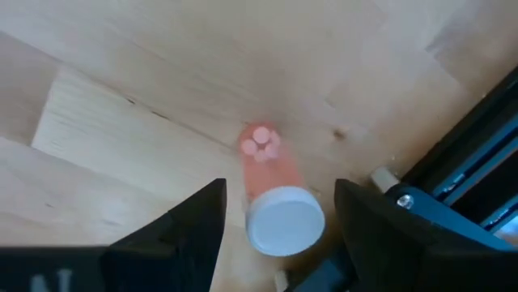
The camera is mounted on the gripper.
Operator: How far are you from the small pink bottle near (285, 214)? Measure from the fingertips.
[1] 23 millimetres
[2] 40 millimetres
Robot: 1
